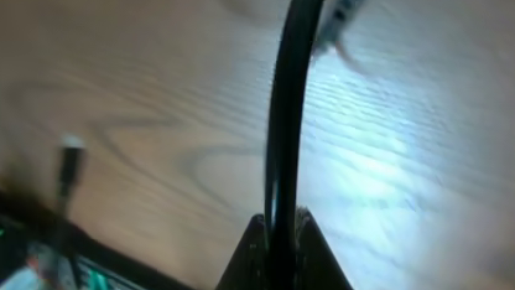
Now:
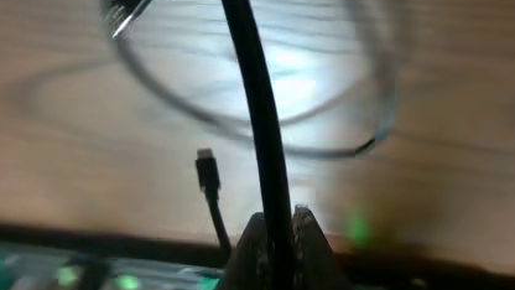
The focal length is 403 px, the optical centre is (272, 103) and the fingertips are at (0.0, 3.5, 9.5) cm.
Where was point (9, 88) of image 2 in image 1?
[181, 154]
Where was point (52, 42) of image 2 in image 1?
[224, 126]
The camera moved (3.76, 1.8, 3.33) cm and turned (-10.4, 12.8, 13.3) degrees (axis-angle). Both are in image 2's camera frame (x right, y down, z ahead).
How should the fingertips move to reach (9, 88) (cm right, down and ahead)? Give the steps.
Match in image 1: (181, 154)
Lens distortion: small
Corrected for the turn = (181, 154) rotated by (10.4, -12.8, -13.3) degrees = (89, 114)
Shift in x = 89 - 9 = 80 px
Pixels from centre = 89 - 272 = -183 px
Depth = (focal length * move right - pixels from centre * move ahead) / shift = (403 * 3.76 - (-183) * 3.33) / 80 = (1515.28 - (-609.39)) / 80 = 2124.67 / 80 = 26.6 cm
Right of the camera ≈ -17.6 cm
Down from the camera ≈ -1.0 cm
Offset = (right, down, depth) - fingertips = (-17.6, -1.0, 26.6) - (0.0, 3.5, 9.5) = (-17.6, -4.5, 17.1) cm
Between the fingers? no
